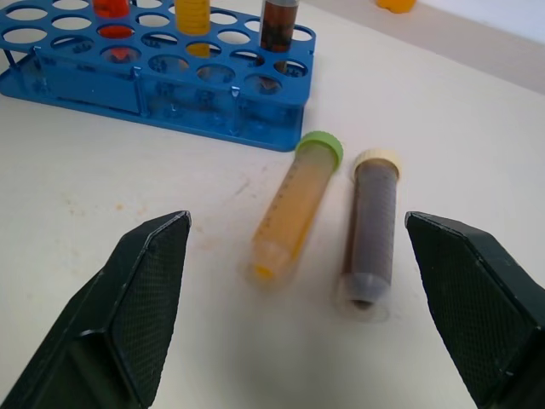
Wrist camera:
The scene depth at the point at (223, 360) is 16.0 centimeters.
Between the point at (318, 299) and the point at (94, 62), the one lying at greater depth is the point at (94, 62).
The camera is separated from the point at (26, 87) by 25.6 centimeters.
The point at (450, 286) has a depth from the camera of 7.8 centimeters.
Between the point at (45, 60) and the point at (278, 350), the object deeper in the scene is the point at (45, 60).
As the crow flies, the point at (318, 299) to the point at (278, 350) is 3.7 centimeters.
